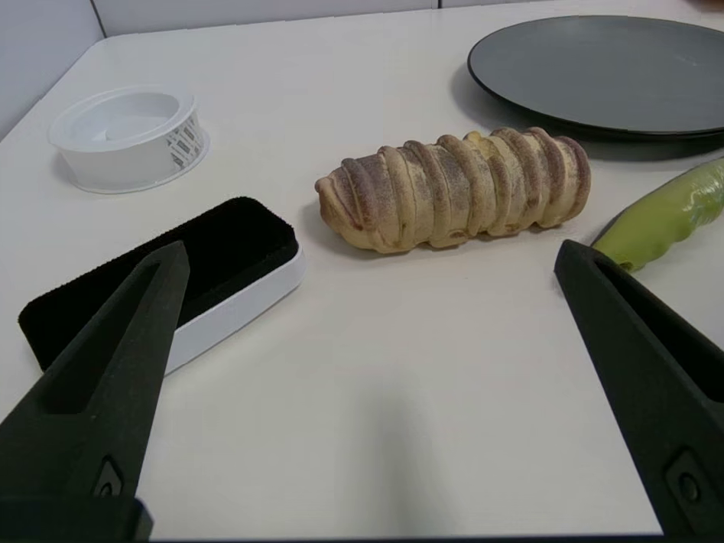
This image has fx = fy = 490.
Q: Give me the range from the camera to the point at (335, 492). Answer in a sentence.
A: The point at (335, 492) has a depth from the camera of 17.5 cm.
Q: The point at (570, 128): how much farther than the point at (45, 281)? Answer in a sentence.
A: The additional distance from the camera to the point at (570, 128), beyond the point at (45, 281), is 5.8 cm.
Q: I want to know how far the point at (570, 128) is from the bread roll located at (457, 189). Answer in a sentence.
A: The straight-line distance between the point at (570, 128) and the bread roll located at (457, 189) is 12.6 cm.
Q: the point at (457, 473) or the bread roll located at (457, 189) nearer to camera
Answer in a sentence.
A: Weighing the point at (457, 473) against the bread roll located at (457, 189) for camera distance, the nearer is the point at (457, 473).
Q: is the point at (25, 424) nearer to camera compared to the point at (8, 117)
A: yes
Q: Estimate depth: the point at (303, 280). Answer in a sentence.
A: Along the camera's viewing axis, the point at (303, 280) is 25.9 cm out.
